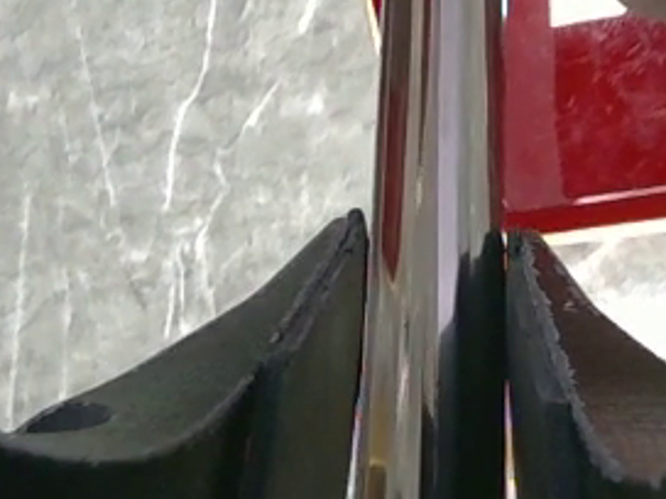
[request] Could you estimate how far the surface at 331,414 is from the camera (centimetres)? Number only.
[reply] 11.3
[request] Can you tell me whether the surface at 559,245 or the surface at 412,299 is closer to the camera?
[reply] surface at 412,299
[request] Of the surface at 654,59 and the surface at 260,130, which is a longer way from the camera?
[reply] surface at 260,130
[request] distance from camera to the surface at 380,487 (centimetres)? Number only.
[reply] 13.7
[request] I'd like the distance from the camera to the surface at 197,218. Use centimetres. Number only.
[reply] 39.2
[request] how far the surface at 197,218 from the surface at 380,487
Use centimetres. Number only.
[reply] 26.6
[request] Can you measure the surface at 260,130 to the surface at 559,245 (centimetres)? Number only.
[reply] 12.6
